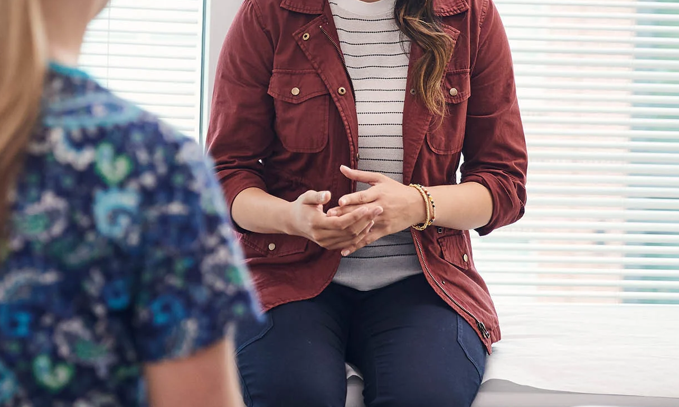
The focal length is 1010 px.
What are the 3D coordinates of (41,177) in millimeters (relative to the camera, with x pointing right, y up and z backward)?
(-246, 21, -812)

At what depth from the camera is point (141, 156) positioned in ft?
2.72

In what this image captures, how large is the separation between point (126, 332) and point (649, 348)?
1.63m

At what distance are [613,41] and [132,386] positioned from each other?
211 centimetres

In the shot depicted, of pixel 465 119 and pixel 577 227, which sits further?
pixel 577 227

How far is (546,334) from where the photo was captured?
7.54 feet

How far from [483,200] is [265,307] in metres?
0.49

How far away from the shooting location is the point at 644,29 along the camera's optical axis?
2.71 m

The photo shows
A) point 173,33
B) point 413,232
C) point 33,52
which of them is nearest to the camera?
point 33,52

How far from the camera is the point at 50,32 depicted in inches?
34.9

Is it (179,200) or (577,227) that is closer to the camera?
(179,200)

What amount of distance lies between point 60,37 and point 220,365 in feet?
1.08

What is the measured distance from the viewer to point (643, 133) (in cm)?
275

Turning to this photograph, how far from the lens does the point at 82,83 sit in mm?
854

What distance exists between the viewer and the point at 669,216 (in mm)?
2786

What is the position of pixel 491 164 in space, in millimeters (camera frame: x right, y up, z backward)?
(317, 84, -2168)

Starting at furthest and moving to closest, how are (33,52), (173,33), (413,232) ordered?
(173,33) → (413,232) → (33,52)

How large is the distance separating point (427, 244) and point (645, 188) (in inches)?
37.5

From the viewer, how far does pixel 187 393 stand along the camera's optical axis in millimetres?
872

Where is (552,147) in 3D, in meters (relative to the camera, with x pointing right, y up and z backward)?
(0.56, 0.15, -2.72)

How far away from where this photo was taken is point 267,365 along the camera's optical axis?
1822mm

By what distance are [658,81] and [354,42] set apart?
1023mm

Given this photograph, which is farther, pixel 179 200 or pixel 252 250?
pixel 252 250
